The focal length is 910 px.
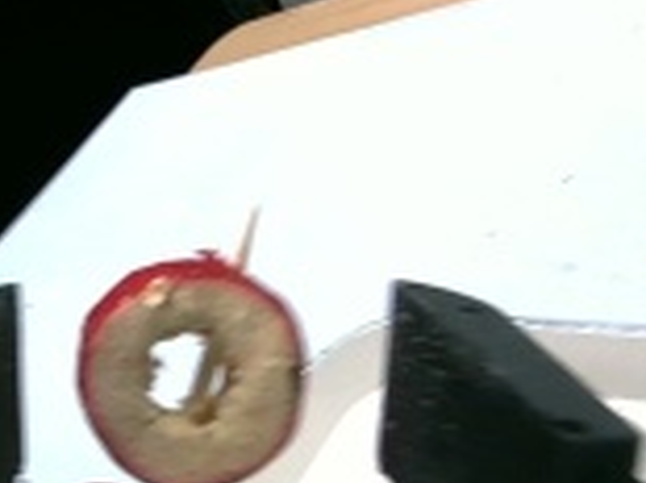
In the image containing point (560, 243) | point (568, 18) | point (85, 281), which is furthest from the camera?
point (85, 281)

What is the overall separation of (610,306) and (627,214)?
3.6cm

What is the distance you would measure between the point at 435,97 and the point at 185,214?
12.5 cm

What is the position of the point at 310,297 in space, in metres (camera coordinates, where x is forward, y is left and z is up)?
(0.327, 0.006, -0.020)

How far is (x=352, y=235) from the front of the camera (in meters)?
0.34

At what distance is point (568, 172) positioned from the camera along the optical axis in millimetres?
308

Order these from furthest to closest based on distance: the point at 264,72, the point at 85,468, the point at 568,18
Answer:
1. the point at 264,72
2. the point at 568,18
3. the point at 85,468

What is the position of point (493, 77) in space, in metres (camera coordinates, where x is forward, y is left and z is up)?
(0.378, -0.063, 0.063)

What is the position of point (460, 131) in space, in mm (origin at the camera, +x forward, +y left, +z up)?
(359, -49, 41)

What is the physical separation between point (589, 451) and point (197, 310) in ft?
0.18

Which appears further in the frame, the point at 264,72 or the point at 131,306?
the point at 264,72

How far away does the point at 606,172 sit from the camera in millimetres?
298

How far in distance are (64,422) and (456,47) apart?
231 mm

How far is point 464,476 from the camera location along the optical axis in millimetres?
88

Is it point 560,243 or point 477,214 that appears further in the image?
point 477,214

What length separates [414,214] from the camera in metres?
0.33

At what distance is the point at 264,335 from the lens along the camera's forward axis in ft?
0.38

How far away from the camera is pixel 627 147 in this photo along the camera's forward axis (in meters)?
0.30

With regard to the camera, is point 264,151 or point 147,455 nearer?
point 147,455

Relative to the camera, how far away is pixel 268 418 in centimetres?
11.9

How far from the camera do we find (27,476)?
0.33m

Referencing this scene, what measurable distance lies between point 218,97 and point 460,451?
0.46m
